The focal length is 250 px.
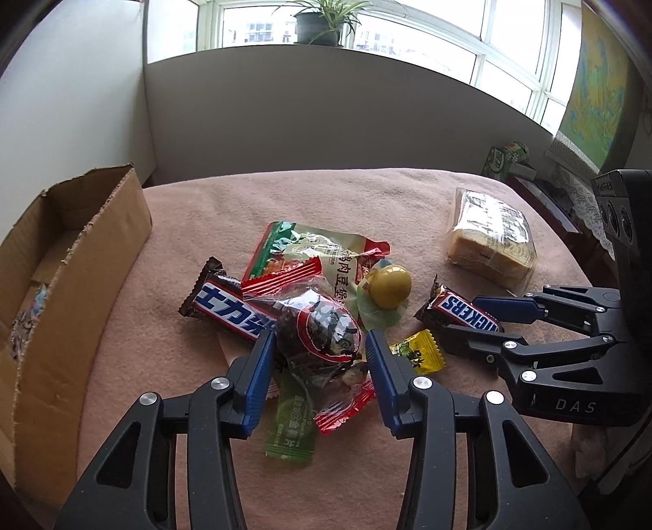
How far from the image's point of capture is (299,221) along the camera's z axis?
213mm

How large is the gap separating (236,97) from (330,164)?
0.328 meters

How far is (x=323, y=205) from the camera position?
0.232 metres

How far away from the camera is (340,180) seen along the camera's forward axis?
267mm

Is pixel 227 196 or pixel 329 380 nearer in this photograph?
pixel 329 380

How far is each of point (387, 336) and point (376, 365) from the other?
0.060 m

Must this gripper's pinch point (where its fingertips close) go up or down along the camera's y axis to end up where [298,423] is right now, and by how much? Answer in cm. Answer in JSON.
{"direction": "down", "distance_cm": 4.0}

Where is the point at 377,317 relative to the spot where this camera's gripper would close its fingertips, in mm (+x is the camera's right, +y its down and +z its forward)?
(35, -5, 23)

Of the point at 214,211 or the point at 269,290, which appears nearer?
the point at 269,290

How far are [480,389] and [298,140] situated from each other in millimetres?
673

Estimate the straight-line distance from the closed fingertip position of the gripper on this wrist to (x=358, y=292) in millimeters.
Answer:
42

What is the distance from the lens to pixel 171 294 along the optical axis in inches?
5.96

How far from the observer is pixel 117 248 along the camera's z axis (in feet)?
0.440

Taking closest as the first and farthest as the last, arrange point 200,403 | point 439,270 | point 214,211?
1. point 200,403
2. point 439,270
3. point 214,211

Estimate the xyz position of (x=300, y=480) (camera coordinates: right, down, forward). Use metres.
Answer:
(-0.010, 0.103, 0.090)

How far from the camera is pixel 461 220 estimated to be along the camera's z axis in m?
0.191

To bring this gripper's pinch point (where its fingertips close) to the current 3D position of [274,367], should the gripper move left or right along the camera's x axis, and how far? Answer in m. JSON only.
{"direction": "left", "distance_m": 0.024}

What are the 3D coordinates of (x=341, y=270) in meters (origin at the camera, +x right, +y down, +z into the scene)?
(0.013, 0.000, 0.163)

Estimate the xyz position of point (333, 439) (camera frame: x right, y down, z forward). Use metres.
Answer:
(0.006, 0.086, 0.107)

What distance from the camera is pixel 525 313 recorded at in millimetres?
131

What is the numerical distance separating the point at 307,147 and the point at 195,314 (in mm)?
622

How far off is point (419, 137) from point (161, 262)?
2.490 feet

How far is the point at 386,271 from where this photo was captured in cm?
15.5

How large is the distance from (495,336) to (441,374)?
43mm

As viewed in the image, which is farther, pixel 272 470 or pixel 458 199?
pixel 458 199

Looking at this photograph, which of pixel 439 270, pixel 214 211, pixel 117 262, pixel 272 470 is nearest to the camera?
pixel 272 470

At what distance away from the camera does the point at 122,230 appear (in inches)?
5.48
